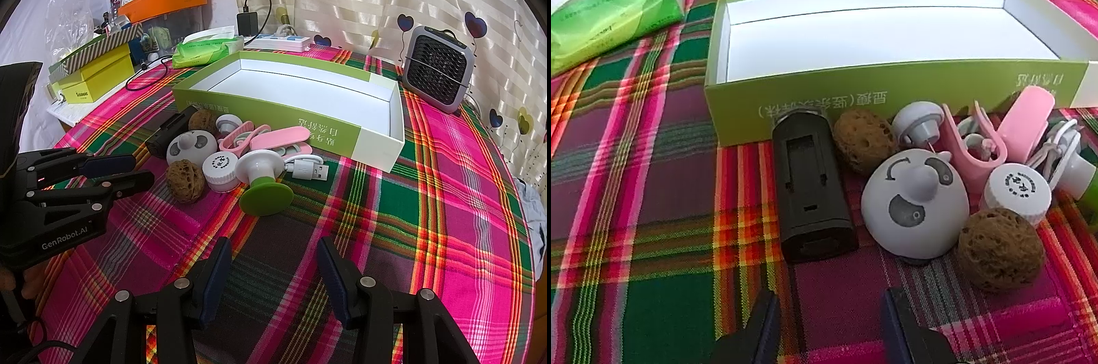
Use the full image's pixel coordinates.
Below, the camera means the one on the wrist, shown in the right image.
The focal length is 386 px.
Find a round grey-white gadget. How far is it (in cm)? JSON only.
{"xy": [914, 204], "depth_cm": 13.3}
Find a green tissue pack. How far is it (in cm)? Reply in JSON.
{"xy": [612, 23], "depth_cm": 25.3}
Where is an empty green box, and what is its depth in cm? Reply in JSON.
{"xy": [892, 92], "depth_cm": 17.1}
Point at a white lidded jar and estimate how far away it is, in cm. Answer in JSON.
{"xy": [1018, 189], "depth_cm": 13.5}
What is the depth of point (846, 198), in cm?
13.6
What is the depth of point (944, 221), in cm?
13.5
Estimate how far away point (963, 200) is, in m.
0.140
